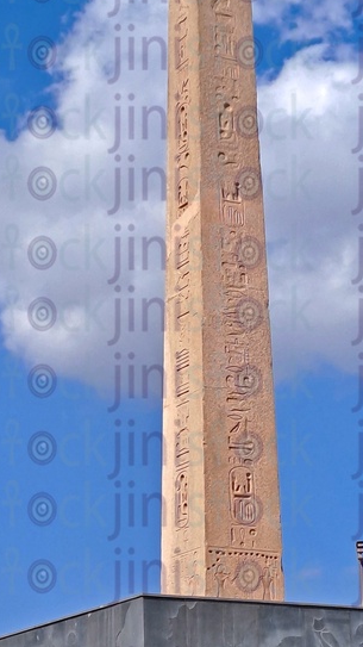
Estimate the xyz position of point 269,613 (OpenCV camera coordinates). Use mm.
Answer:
(1081, 3553, 18396)

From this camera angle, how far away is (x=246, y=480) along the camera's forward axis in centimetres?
1987

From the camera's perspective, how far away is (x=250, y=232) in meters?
20.9

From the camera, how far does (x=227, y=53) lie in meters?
21.4

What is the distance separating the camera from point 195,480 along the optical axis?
1950 cm

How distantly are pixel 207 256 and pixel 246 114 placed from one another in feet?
7.69

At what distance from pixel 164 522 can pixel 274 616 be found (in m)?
2.46

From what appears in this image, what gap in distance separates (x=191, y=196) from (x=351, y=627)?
6.22 meters

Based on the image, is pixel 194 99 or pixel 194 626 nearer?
pixel 194 626

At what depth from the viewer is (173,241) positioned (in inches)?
829

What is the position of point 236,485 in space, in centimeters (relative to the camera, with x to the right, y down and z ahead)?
(72, 213, 1975)

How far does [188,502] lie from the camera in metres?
19.6

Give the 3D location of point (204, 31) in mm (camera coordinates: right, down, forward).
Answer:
(319, -4076, 21291)

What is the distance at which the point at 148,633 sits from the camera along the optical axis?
17.4 meters

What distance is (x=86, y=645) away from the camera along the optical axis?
18640 mm

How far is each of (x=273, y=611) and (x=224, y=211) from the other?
5583 millimetres

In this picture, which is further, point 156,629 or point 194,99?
point 194,99

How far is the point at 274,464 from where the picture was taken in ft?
66.6

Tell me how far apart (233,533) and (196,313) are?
296 cm

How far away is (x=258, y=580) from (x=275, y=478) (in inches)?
57.2
